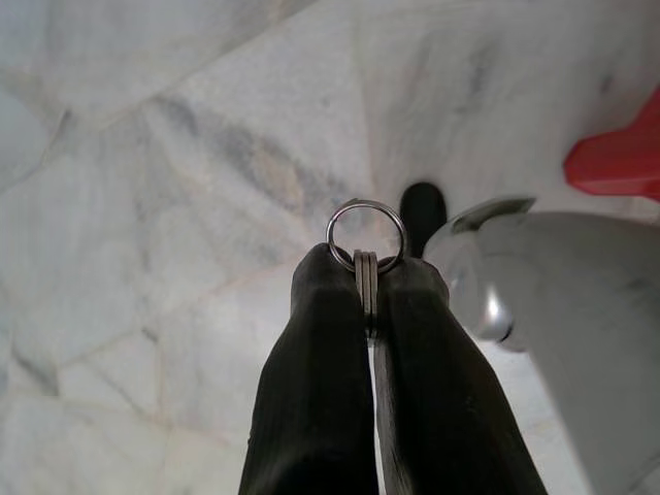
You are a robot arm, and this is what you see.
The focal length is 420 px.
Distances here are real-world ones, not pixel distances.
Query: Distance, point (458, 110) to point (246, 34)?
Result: About 0.331 metres.
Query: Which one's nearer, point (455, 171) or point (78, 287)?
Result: The nearer one is point (455, 171).
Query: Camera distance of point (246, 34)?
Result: Estimated at 0.619 metres.
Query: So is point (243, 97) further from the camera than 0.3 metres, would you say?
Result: Yes
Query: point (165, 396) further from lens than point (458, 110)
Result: Yes
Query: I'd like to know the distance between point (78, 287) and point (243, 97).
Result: It comes to 0.446 metres.
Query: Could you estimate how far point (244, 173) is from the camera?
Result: I'd say 0.655 metres.
